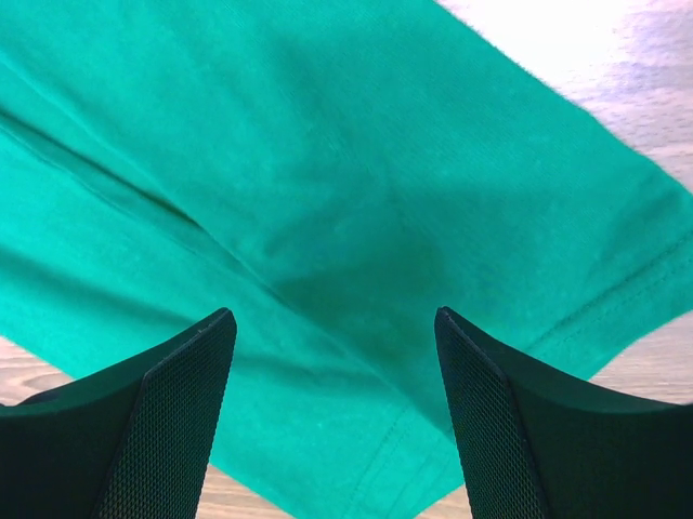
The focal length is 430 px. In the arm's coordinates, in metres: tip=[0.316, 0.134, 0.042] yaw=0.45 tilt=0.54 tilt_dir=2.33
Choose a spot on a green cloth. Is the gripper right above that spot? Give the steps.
Green cloth: pixel (328, 170)
Spot straight below the gripper: (346, 286)
Gap right in the picture ≈ -0.006 m
Gap up in the picture ≈ 0.047 m
Picture right, in the arm's axes = (cos(yaw), sin(yaw)) = (cos(0.45), sin(0.45)) = (0.900, 0.435)
Picture up, in the arm's axes = (-sin(yaw), cos(yaw)) = (-0.435, 0.900)
Move = gap right · picture right + gap up · picture up = -0.006 · (0.900, 0.435) + 0.047 · (-0.435, 0.900) = (-0.026, 0.040) m
New position = tip + move = (0.316, 0.134) + (-0.026, 0.040) = (0.290, 0.174) m
Distance to move = √((-0.026)² + 0.040²) = 0.048 m
Lined up (within 0.02 m)? 0.048 ≥ 0.02, so no
